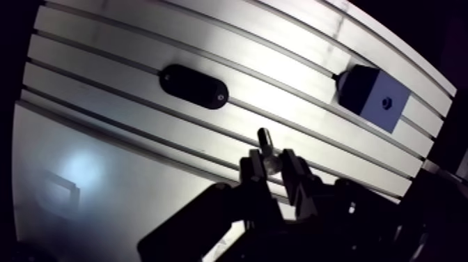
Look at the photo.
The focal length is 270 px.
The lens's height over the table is 392 mm.
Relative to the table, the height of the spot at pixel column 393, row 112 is 72 mm.
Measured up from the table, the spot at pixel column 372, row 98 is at 72 mm.
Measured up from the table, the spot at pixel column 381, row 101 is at 71 mm.
